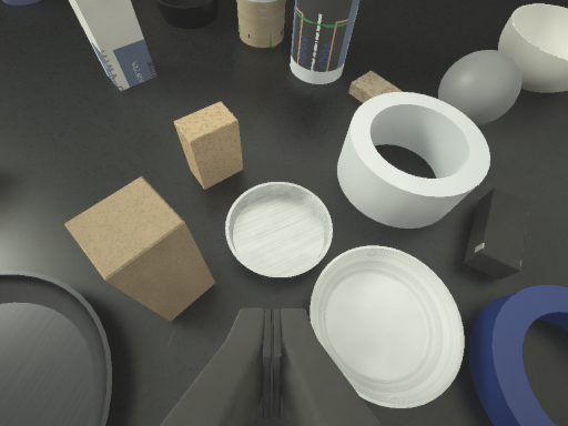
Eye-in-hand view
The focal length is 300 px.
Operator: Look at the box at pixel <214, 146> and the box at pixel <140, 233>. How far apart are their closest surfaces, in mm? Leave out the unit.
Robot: 55
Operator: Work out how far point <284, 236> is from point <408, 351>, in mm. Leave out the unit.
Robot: 113
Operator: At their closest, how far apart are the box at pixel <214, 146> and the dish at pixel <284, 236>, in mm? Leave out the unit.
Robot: 30
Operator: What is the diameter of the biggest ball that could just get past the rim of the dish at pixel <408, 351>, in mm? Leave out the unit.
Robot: 91
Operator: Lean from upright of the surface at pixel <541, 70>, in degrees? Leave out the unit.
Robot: 10
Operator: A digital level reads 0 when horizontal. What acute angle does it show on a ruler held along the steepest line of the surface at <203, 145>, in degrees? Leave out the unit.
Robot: 90
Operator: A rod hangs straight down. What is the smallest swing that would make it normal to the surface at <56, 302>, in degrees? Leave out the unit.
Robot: 27
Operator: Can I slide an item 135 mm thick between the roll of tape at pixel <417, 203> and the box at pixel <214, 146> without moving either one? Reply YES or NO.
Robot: NO.
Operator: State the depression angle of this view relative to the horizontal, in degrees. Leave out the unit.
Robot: 60
